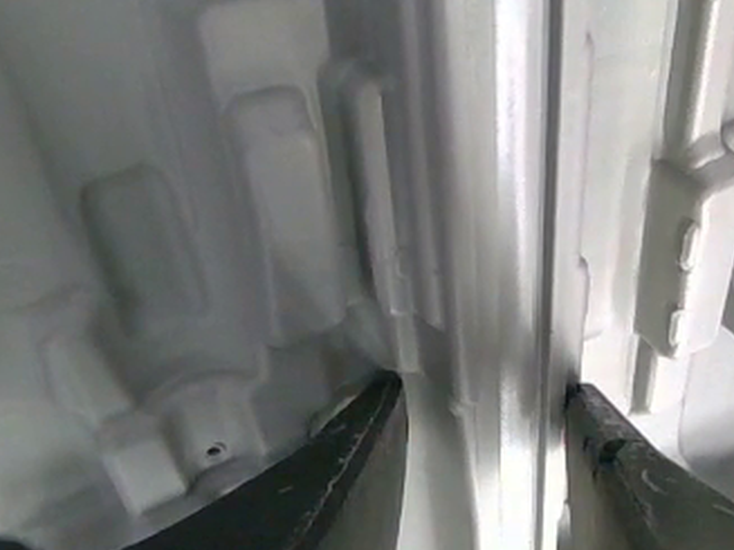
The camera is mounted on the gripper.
measured fingertip distance to the hinge @ (506, 185):
4.7 cm
